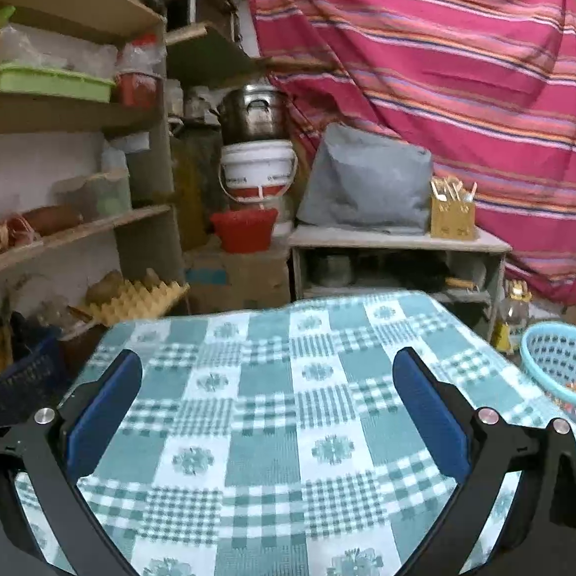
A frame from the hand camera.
The white bucket at <258, 168> measures 30.5 cm across.
Relative to the camera, the bottle sits at a depth of 98.0 cm.
In this image, the depth of the white bucket at <258, 168> is roughly 110.7 cm.
Measured from the camera, the closer of the egg tray and the green-and-white checked cloth is the green-and-white checked cloth.
